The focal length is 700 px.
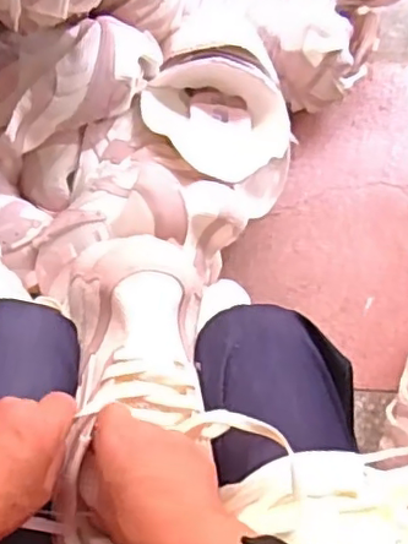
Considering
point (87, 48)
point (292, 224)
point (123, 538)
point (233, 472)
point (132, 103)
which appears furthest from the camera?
point (292, 224)

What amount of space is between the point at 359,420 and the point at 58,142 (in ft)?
1.725

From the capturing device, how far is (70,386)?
1.603ft

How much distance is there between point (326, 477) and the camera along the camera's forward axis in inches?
17.86

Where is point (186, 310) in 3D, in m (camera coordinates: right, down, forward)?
(-0.013, 0.029, 0.517)

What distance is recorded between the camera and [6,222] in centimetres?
79.5

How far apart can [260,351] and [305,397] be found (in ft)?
0.150

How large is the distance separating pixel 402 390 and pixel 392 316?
13.6 cm

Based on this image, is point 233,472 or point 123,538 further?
point 233,472

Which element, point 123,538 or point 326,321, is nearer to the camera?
point 123,538

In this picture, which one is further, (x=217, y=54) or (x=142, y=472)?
(x=217, y=54)

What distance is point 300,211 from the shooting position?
3.275 feet

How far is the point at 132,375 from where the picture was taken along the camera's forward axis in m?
0.460

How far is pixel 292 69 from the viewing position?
963 mm

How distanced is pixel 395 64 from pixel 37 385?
83.5cm

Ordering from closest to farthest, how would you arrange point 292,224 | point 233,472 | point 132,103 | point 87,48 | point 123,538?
1. point 123,538
2. point 233,472
3. point 87,48
4. point 132,103
5. point 292,224

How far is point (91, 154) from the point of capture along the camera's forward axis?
0.858m

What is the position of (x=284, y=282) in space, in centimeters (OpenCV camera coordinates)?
(11.1, 1.5, 97.3)

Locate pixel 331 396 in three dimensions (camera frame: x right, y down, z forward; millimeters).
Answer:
(95, 94, 528)

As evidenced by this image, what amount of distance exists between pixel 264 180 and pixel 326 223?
0.136 meters

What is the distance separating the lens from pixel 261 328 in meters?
0.517

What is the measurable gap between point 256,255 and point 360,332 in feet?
0.575

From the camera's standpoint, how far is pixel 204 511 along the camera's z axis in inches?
14.80
